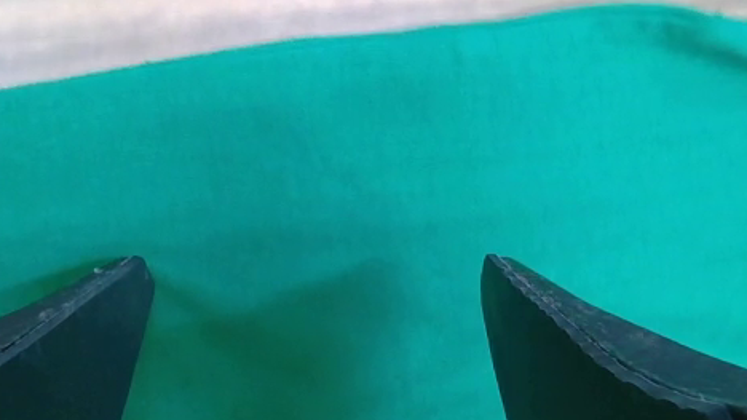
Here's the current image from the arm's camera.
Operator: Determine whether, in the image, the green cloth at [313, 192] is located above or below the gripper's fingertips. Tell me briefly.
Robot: In the image, the green cloth at [313, 192] is above the gripper's fingertips.
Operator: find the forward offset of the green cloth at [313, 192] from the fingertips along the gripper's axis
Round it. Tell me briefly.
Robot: Roughly 1 inch ahead of the tips.
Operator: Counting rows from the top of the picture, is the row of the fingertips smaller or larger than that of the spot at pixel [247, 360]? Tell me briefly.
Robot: The row number is smaller for the fingertips.
